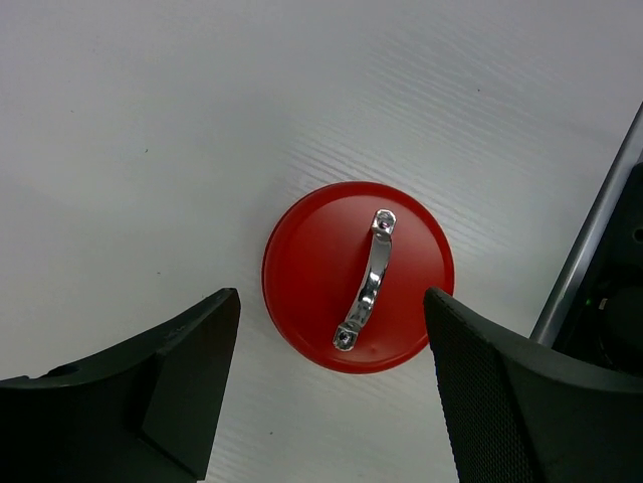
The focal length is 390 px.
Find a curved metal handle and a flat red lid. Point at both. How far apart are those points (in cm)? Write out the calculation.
Curved metal handle: at (365, 279), depth ≈ 20.0 cm
Flat red lid: at (311, 272), depth ≈ 21.0 cm
Offset in the image plane ≈ 2.8 cm
Depth offset = 21.0 − 20.0 = 1.0 cm
Total distance = √(offset in the image plane² + depth offset²) = √(2.8² + 1.0²) = 3.0 cm
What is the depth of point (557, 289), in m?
0.24
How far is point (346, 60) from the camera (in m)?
0.23
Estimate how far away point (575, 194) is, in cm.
24.4
